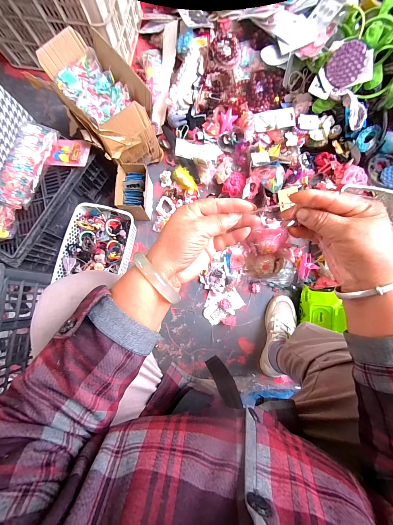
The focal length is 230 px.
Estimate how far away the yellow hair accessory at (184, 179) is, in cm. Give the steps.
Opposite edges: (174, 169), (197, 194)
Physical size ≈ 11.8 cm
Size in the image = √((197 - 174)² + (194 - 169)²) = 34 px
Distance from the camera = focal length × physical size / size in the image = 230 × 11.8 / 34 = 79.8 cm
